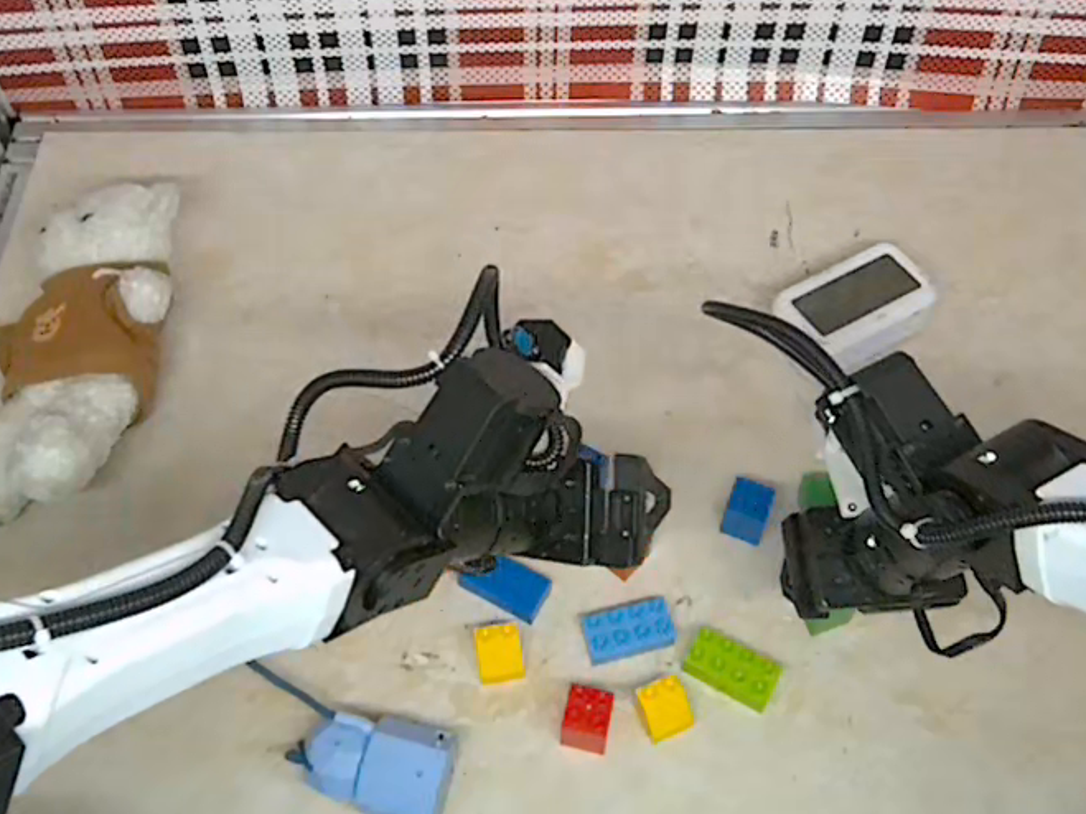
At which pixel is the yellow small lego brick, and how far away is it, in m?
(663, 704), 0.848 m
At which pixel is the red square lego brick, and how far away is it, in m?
(589, 715), 0.821 m
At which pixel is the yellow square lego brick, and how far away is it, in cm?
(500, 650), 86.7 cm
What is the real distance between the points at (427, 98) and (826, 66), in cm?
42.0
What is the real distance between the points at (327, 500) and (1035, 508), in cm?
34.8
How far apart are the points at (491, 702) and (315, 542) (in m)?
0.352
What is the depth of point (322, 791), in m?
0.797
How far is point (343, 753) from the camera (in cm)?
79.1
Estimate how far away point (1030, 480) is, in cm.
60.7
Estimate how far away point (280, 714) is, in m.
0.850
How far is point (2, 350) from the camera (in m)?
1.008
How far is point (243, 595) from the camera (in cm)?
53.5
